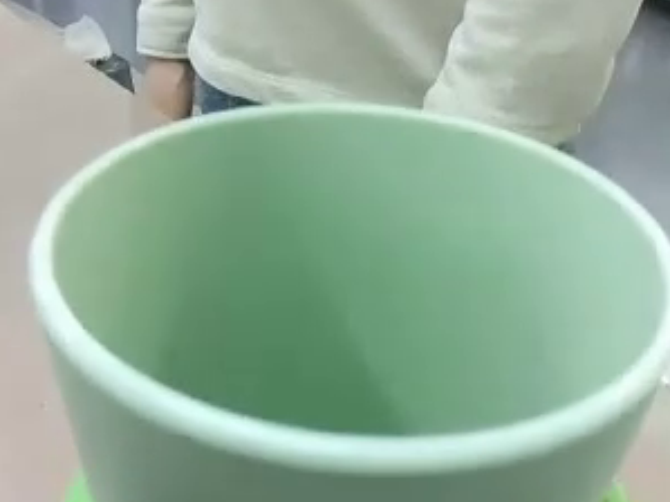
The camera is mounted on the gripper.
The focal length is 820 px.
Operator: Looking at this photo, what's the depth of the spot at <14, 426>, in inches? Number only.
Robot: 10.7
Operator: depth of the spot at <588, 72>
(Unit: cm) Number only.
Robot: 42.0
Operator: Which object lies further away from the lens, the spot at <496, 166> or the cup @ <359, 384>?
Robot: cup @ <359, 384>
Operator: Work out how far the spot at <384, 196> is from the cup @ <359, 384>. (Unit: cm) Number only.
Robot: 3.5
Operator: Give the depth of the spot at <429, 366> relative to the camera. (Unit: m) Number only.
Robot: 0.130
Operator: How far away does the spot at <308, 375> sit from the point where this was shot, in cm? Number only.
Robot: 13.4
